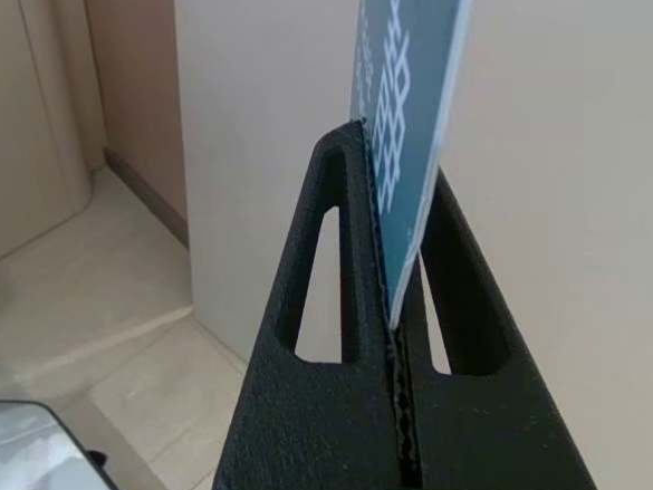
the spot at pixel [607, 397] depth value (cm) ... 54
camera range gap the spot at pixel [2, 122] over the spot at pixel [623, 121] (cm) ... 53
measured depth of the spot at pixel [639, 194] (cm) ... 41
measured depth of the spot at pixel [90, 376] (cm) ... 98
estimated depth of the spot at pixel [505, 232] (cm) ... 50
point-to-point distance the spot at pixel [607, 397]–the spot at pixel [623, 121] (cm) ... 24
